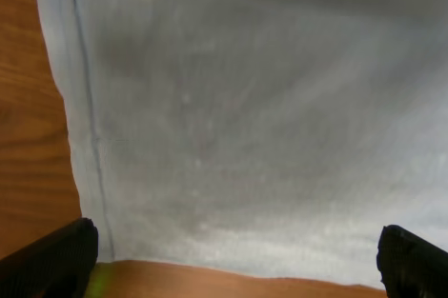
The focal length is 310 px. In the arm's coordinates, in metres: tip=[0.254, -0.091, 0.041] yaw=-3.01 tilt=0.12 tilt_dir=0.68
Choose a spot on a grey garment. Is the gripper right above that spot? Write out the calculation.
Grey garment: pixel (302, 89)
Spot straight below the gripper: (249, 148)
Offset right in the picture ≈ 0.021 m
Offset up in the picture ≈ 0.029 m
Picture right, in the arm's axes = (cos(yaw), sin(yaw)) = (cos(-3.01), sin(-3.01)) = (-0.991, -0.131)
Picture up, in the arm's axes = (-sin(yaw), cos(yaw)) = (0.131, -0.991)
Move = offset right × picture right + offset up × picture up = 0.021 × (-0.991, -0.131) + 0.029 × (0.131, -0.991) = (-0.017, -0.031) m
New position = tip + move = (0.254, -0.091) + (-0.017, -0.031) = (0.237, -0.122) m
Distance to move = √((-0.017)² + (-0.031)²) = 0.035 m
Lined up (within 0.02 m)? 0.035 ≥ 0.02, so no
